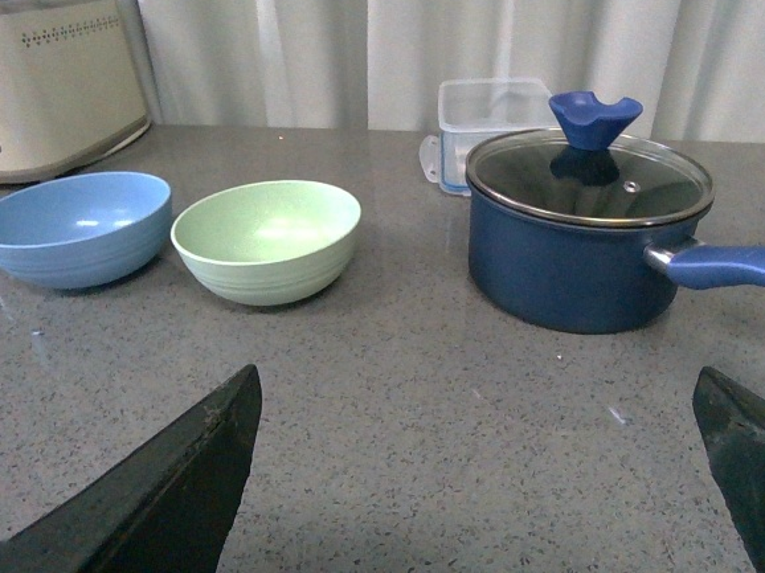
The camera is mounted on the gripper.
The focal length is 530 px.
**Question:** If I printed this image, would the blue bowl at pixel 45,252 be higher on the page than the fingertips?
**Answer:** yes

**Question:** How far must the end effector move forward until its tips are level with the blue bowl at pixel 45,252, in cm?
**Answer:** 22.8

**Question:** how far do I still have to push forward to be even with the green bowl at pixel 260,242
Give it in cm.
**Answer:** 30.2

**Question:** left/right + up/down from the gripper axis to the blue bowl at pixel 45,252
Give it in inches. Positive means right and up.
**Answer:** (-10.3, -3.9)

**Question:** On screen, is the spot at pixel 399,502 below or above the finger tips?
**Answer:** below

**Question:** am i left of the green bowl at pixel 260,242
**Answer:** no

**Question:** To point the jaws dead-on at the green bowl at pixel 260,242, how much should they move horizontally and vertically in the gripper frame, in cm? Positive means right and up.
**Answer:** (-14.2, -13.1)

